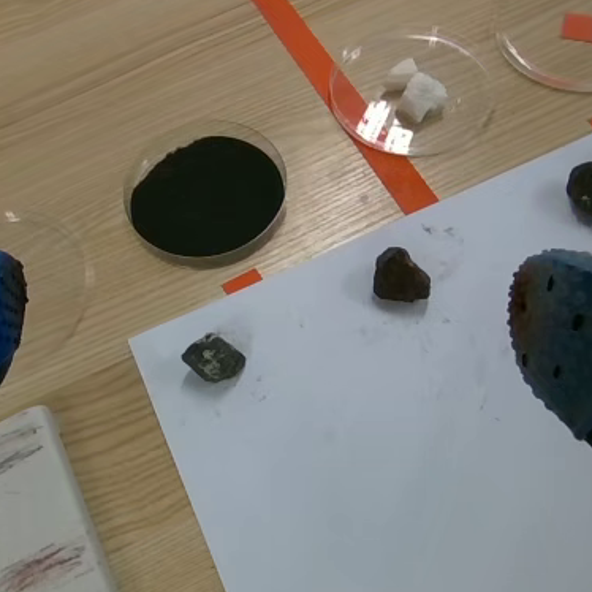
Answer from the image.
At a 0.06 m opening, is the white block at pixel (423, 98) too wide for the gripper fingers? Write 1 for yes and 0 for no.
Answer: 0
Move the white block at pixel (423, 98), not the camera: which way, horizontally, gets it centred in the image?
Answer: left
